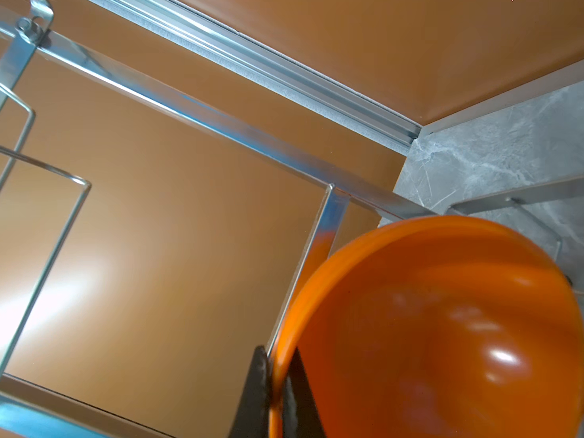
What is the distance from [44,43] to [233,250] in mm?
365

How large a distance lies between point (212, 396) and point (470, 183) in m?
0.504

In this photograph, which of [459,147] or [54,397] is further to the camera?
[459,147]

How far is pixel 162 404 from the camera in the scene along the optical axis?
0.474 m

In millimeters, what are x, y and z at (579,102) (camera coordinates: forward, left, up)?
(200, -205, 79)

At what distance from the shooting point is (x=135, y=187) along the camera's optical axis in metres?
0.442

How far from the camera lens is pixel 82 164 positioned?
43.1cm

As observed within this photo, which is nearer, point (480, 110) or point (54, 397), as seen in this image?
point (54, 397)

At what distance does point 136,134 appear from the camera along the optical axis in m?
0.436

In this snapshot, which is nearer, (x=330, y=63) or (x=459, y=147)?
(x=459, y=147)

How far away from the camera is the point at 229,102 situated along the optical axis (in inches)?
17.63

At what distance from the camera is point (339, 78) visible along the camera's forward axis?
1.377ft

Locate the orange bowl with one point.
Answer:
(440, 339)

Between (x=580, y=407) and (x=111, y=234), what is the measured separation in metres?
0.537

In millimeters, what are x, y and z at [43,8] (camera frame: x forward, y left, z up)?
(127, 130, 104)

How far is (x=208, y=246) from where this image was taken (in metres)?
0.462

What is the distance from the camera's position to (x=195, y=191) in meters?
0.453

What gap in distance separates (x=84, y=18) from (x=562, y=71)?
2.087 ft
